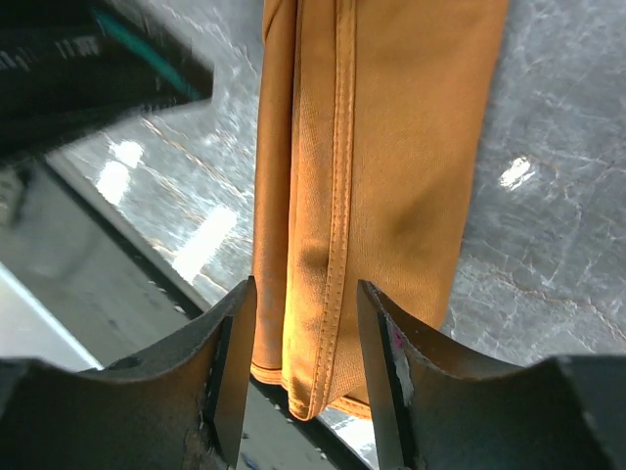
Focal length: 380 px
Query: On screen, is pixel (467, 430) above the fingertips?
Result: No
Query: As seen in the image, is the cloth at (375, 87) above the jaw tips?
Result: Yes
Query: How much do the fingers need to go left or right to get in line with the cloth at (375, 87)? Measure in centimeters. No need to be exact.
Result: Right: 3 centimeters
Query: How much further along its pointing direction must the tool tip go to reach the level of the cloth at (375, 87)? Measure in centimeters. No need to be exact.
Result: 5 centimeters
